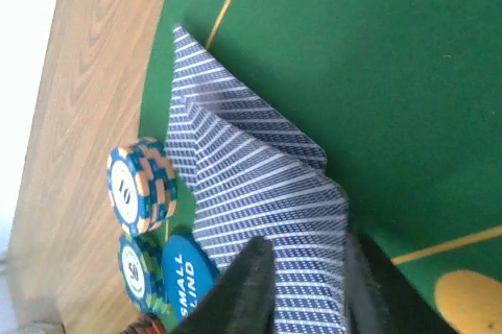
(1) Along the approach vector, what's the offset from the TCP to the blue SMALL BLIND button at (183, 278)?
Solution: About 56 mm.
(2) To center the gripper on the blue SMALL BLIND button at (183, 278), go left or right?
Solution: It's left for the blue SMALL BLIND button at (183, 278).
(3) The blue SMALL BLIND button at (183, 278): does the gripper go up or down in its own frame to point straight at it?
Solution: For pointing at the blue SMALL BLIND button at (183, 278), the required vertical shift in the end effector's frame is down.
